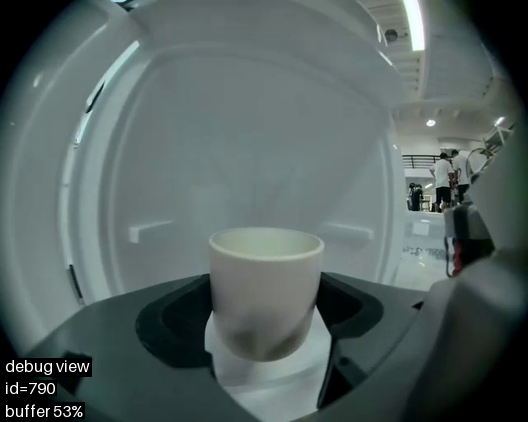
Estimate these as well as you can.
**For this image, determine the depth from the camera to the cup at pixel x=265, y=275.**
0.075 metres.

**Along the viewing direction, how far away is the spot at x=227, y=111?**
0.180 metres.

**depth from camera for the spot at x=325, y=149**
0.166 metres.

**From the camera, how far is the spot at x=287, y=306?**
0.079 metres.

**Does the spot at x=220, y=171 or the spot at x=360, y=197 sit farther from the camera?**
The spot at x=220, y=171.

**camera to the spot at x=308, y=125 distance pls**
0.167 metres.

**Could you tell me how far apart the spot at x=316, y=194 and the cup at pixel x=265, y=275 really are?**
0.152 metres.

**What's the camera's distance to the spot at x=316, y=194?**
0.184 metres.

